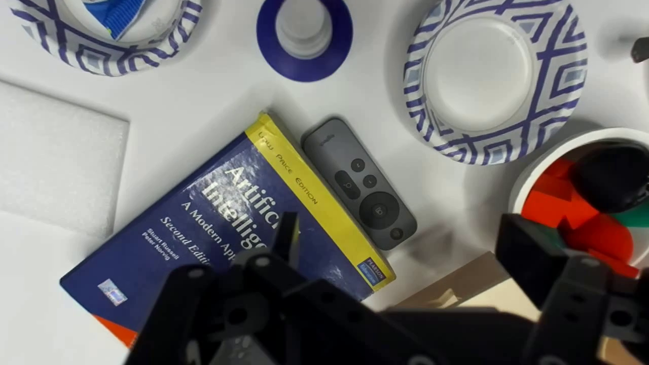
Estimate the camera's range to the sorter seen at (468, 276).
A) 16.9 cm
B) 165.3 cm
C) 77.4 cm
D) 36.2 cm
D
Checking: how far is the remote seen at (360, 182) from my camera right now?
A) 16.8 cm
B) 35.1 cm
B
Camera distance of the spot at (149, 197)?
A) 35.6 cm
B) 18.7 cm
A
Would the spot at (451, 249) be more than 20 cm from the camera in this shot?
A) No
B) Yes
B
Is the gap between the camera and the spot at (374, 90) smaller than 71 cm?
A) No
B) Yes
B
